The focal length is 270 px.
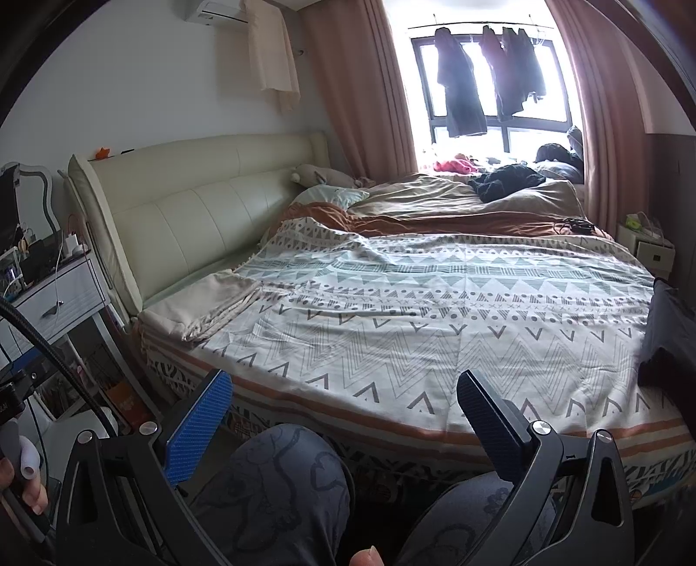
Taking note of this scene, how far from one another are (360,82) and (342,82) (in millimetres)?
134

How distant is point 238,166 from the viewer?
1.291 metres

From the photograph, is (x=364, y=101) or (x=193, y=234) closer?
(x=193, y=234)

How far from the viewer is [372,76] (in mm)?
1463

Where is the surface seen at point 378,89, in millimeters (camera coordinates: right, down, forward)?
(234, -1424, 1502)

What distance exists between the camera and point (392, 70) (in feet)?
4.700

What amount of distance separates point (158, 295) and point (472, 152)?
2.677 m

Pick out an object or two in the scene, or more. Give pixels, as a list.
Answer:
- air conditioner (217, 10)

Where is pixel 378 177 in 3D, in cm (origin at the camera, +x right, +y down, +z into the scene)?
(23.4, -81.3, 177.1)

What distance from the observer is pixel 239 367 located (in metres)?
0.352

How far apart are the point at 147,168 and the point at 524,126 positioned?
9.666 ft

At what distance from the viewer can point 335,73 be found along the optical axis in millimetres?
1493

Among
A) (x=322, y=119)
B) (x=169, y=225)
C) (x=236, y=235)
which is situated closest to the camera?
(x=169, y=225)

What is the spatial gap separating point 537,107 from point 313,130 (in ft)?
7.124

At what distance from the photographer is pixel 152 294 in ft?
2.579

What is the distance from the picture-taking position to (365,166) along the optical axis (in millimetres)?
1770

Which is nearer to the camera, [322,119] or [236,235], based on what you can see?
[236,235]

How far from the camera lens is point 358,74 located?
4.807 ft
